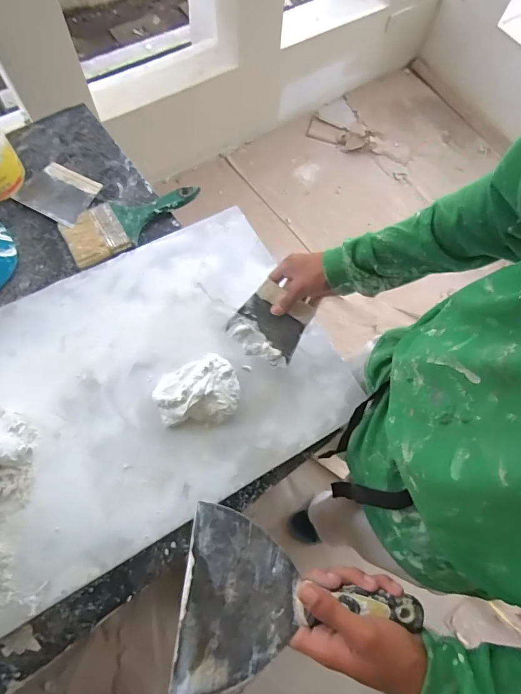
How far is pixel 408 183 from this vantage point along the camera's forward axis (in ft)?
5.90

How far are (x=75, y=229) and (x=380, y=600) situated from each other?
652 millimetres

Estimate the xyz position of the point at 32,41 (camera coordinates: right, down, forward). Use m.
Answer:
(-0.624, -0.836, 1.093)

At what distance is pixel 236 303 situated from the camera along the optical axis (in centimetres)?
63.1

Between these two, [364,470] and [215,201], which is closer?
[364,470]

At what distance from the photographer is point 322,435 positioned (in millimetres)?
569

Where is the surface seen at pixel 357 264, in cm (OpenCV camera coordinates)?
(11.6, -9.9, 47.7)

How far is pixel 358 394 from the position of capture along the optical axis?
1.927ft

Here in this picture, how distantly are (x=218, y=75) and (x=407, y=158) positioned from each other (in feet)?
3.03

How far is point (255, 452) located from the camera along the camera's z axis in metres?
0.56

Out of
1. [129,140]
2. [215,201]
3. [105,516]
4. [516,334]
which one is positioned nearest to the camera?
[516,334]

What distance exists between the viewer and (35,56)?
112.7 cm

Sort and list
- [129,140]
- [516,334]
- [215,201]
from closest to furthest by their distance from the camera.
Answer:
1. [516,334]
2. [129,140]
3. [215,201]

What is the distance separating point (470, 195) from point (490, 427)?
249 mm

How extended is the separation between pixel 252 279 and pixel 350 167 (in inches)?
55.24

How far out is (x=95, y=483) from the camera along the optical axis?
1.733 feet

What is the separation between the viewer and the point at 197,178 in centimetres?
168.0

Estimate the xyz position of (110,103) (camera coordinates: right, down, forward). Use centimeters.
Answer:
(-58.1, -94.5, 155.2)

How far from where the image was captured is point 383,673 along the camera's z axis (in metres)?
0.31

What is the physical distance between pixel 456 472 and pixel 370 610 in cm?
14.5

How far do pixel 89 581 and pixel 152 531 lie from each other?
0.300 feet

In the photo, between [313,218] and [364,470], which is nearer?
[364,470]

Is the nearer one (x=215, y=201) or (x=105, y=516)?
(x=105, y=516)
